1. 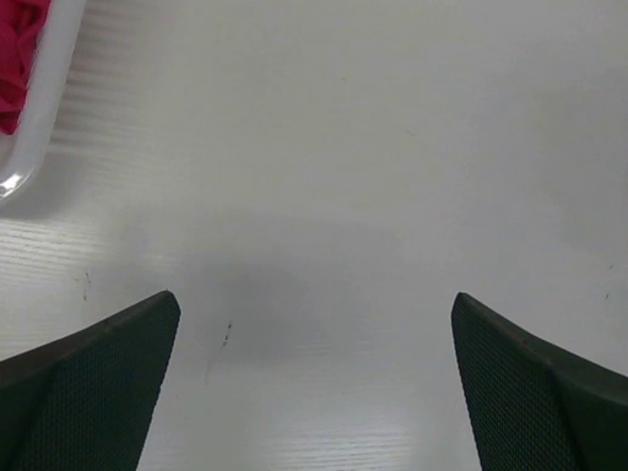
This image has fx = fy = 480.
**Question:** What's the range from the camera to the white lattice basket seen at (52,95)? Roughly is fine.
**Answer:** ~24 centimetres

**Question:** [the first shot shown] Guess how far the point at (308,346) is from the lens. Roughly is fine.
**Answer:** ~40 centimetres

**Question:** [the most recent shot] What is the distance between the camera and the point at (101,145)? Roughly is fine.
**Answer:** ~35 centimetres

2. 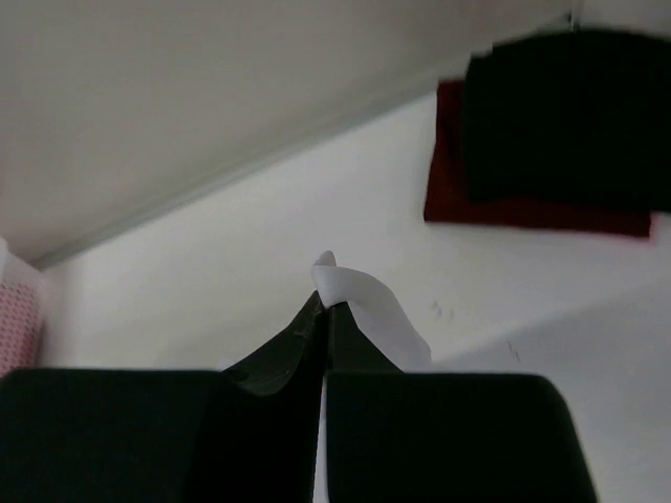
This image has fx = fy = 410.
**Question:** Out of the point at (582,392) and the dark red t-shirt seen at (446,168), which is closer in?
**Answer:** the point at (582,392)

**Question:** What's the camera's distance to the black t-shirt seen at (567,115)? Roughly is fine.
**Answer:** ~40 centimetres

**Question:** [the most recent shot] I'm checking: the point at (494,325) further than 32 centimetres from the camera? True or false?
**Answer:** true

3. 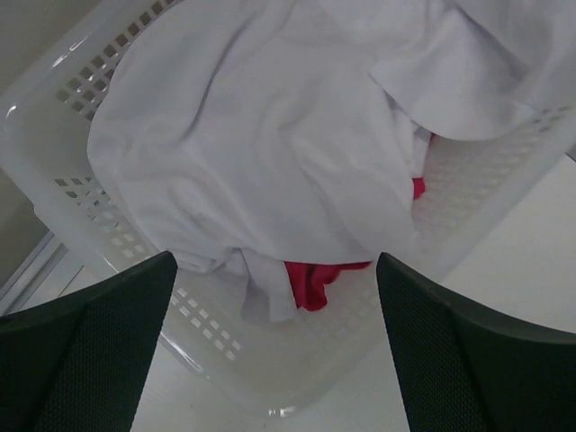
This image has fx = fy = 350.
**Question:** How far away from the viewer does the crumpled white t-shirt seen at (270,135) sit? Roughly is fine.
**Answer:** ~23 centimetres

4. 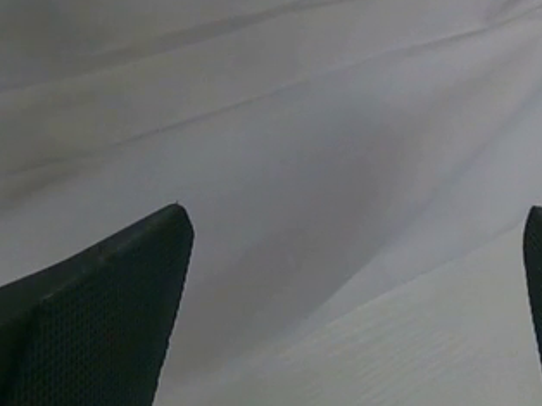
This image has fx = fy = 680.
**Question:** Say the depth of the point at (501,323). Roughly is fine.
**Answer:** ~28 centimetres

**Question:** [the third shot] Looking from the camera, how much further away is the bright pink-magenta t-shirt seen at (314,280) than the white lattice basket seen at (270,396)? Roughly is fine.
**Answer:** ~4 centimetres

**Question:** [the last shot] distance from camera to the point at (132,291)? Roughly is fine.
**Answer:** ~12 centimetres

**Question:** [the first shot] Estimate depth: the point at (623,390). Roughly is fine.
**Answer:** ~7 centimetres

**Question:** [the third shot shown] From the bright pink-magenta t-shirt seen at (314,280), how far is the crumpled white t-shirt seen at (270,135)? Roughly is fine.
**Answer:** ~11 centimetres

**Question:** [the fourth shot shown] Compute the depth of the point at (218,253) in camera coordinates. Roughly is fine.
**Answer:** ~22 centimetres

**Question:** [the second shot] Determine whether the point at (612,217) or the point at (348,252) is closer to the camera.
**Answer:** the point at (612,217)

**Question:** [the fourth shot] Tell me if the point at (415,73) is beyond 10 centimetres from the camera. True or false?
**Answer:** true

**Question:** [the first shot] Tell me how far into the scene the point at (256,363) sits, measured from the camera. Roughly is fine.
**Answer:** ~38 centimetres

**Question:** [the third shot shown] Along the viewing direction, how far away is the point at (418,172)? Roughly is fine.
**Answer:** ~28 centimetres

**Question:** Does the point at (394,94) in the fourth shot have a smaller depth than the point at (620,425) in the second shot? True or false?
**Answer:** true

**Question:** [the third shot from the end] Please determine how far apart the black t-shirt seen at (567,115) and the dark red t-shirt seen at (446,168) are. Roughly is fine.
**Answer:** ~13 centimetres

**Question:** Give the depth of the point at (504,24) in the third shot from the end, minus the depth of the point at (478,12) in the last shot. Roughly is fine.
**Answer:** 32 centimetres

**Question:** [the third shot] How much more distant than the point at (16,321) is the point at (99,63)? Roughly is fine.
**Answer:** ~14 centimetres

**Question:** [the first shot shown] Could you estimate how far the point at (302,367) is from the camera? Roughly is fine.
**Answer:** ~40 centimetres

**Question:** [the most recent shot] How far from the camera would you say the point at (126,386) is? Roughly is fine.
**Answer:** ~12 centimetres

